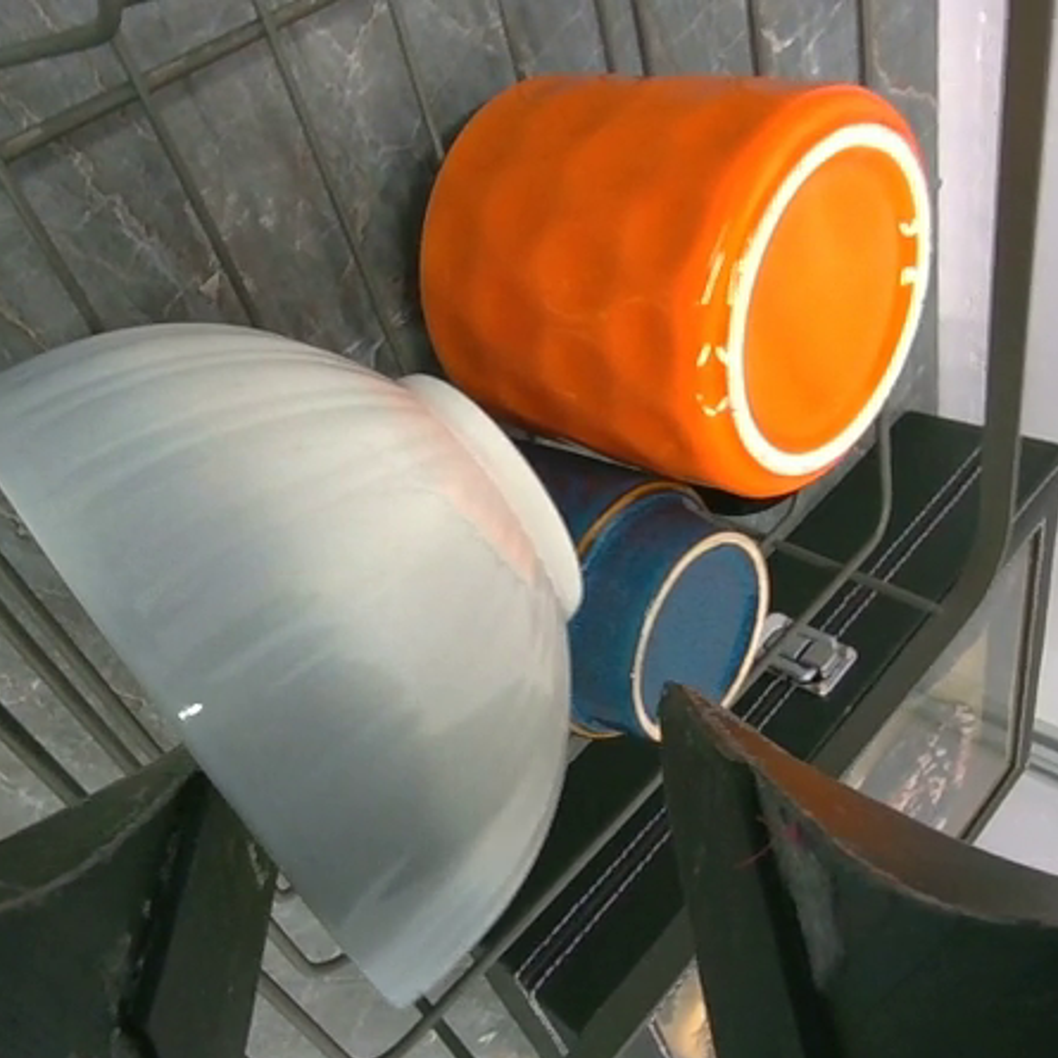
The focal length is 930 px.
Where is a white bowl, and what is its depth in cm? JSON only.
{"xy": [319, 557], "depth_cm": 11.3}
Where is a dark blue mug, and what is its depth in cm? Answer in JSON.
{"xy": [674, 583], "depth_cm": 19.5}
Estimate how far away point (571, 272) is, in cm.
18.5
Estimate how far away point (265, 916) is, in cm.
12.1
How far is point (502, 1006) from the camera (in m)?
0.403
